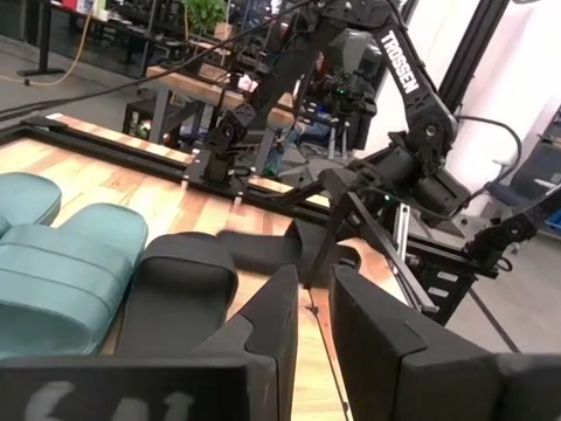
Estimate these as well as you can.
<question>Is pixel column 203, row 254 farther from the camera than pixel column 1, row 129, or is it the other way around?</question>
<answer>pixel column 1, row 129</answer>
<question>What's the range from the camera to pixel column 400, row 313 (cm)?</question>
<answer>7.3</answer>
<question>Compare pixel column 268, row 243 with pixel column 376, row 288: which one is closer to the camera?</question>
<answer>pixel column 376, row 288</answer>
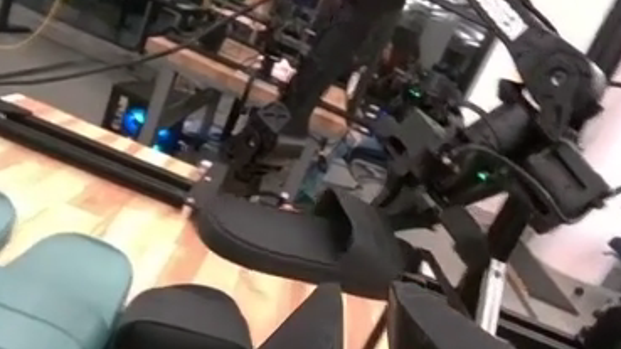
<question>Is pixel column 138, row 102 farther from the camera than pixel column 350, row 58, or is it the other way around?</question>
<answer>pixel column 138, row 102</answer>
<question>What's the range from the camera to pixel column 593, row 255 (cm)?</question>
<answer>405.7</answer>
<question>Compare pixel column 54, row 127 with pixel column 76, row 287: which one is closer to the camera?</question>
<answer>pixel column 76, row 287</answer>
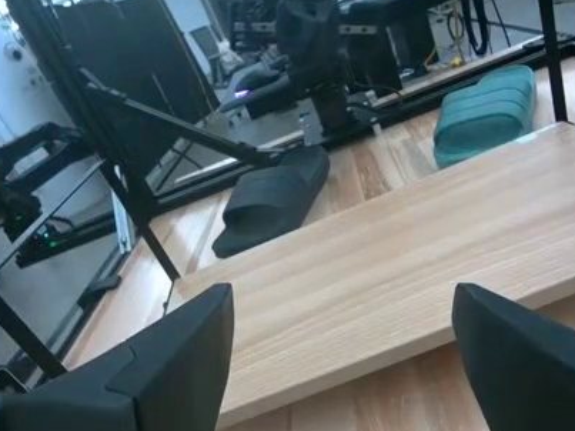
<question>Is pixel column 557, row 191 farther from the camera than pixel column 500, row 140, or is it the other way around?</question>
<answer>pixel column 500, row 140</answer>
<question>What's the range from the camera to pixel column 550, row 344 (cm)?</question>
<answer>7.2</answer>
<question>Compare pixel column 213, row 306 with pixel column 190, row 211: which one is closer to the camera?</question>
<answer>pixel column 213, row 306</answer>
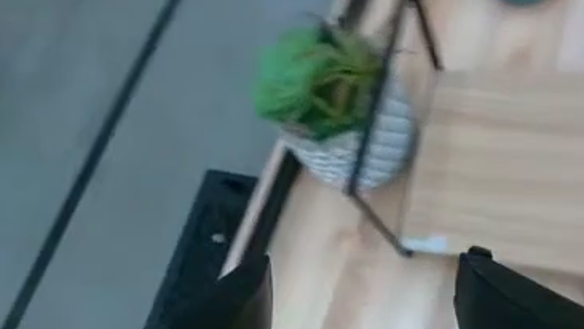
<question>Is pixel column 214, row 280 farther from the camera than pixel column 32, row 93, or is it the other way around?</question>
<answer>pixel column 32, row 93</answer>
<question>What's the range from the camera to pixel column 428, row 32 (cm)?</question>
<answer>51.3</answer>
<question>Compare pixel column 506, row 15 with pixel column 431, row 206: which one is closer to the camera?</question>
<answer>pixel column 431, row 206</answer>
